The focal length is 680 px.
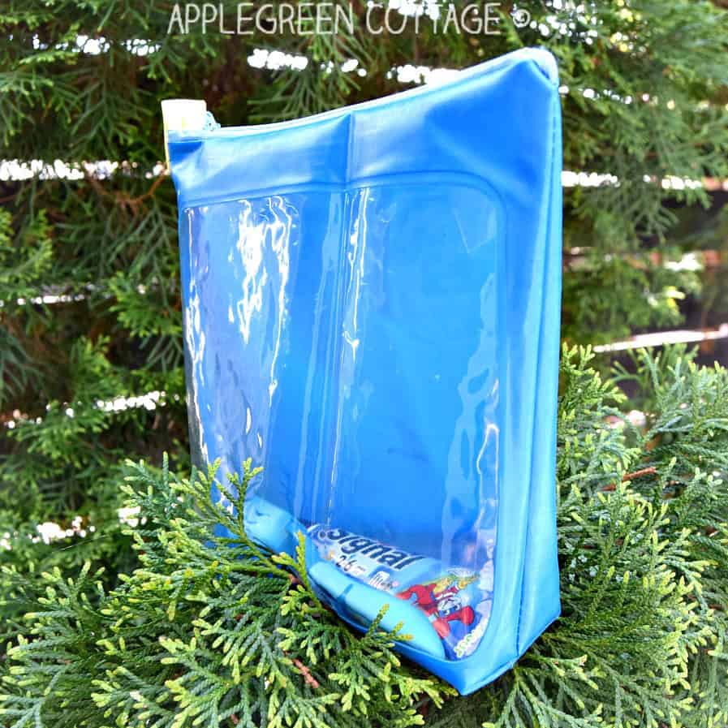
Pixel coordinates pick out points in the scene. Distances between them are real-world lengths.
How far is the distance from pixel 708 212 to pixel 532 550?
1.38 m

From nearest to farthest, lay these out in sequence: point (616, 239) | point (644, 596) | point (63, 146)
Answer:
1. point (644, 596)
2. point (63, 146)
3. point (616, 239)

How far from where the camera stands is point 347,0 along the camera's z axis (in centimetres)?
84

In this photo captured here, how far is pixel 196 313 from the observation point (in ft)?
1.50

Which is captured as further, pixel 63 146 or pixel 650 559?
pixel 63 146

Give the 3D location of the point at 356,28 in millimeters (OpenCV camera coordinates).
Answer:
(-9, -436, 880)

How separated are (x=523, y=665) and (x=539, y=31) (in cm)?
81

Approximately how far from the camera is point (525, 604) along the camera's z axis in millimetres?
329

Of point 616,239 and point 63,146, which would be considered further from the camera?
point 616,239

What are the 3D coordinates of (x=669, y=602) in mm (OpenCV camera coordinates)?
(169, 132, 375)

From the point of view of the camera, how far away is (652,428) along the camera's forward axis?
0.53m

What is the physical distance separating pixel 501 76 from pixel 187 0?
2.21 feet

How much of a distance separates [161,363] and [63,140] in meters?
0.32

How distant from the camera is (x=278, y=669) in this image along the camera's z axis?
35 cm

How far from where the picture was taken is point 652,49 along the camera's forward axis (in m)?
0.92

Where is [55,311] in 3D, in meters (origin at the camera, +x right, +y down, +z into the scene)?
(-0.44, -0.07, 0.96)

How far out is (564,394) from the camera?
1.75 ft

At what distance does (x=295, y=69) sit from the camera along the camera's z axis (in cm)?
88

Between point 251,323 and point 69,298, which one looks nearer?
point 251,323

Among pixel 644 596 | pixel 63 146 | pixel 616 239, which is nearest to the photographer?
pixel 644 596

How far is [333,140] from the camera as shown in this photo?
36 cm

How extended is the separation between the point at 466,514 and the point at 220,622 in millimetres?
138

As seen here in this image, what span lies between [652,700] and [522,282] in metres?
0.27
